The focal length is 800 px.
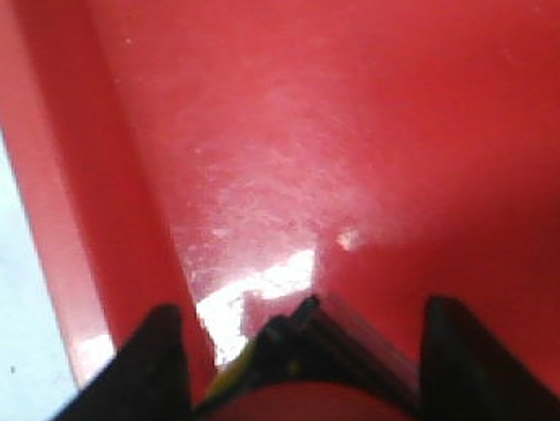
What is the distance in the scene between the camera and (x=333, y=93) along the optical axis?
8.73 inches

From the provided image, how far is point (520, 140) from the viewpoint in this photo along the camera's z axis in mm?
213

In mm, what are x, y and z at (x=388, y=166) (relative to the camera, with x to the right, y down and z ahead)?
(30, -12, 219)

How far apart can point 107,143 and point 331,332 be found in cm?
10.5

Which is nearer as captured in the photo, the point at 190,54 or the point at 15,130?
the point at 15,130

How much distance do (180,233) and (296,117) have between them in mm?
45

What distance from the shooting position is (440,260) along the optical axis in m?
0.216

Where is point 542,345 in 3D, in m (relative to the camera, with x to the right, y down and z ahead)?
(0.069, 0.035, 0.211)

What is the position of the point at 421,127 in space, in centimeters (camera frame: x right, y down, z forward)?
(3.9, -2.3, 21.8)

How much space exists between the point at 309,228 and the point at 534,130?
0.218 feet

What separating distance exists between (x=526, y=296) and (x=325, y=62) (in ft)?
0.273

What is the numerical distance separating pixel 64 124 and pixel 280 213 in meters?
0.062

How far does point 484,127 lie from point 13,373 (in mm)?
147

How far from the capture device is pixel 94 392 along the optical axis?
0.297 feet

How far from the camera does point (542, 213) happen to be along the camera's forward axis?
0.212 meters

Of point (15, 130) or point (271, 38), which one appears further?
point (271, 38)

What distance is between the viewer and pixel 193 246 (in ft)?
0.734

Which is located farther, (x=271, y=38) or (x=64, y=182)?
(x=271, y=38)

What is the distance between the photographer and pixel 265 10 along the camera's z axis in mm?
225

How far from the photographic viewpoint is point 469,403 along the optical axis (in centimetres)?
9.0

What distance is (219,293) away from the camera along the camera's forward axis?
0.223 m
